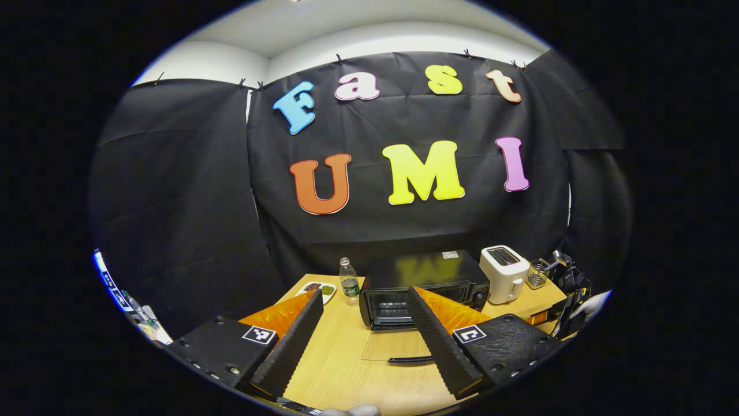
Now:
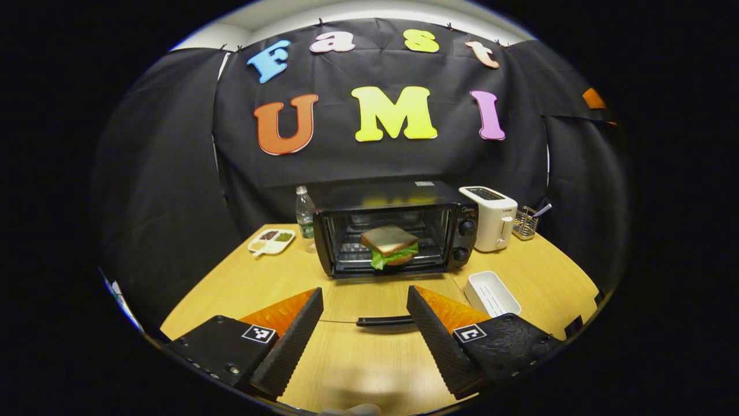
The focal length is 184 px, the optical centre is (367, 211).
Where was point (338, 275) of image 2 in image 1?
[375, 327]
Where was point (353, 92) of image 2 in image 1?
[384, 152]
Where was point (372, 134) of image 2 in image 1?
[404, 197]
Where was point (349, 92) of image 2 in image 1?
[380, 151]
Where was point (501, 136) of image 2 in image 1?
[525, 186]
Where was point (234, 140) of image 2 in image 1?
[272, 194]
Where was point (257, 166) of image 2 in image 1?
[297, 223]
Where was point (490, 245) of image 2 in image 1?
[502, 299]
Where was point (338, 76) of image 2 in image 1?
[367, 131]
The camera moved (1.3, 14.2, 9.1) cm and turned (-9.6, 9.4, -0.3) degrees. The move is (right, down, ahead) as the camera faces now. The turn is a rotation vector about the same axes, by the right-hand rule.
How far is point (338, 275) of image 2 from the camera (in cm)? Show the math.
Same point in image 1: (375, 327)
Lens distortion: too large to triangulate
Depth by eye ≈ 38.3 cm
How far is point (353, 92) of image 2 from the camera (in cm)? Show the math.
Same point in image 1: (384, 152)
Lens distortion: too large to triangulate
Depth by eye ≈ 60.3 cm
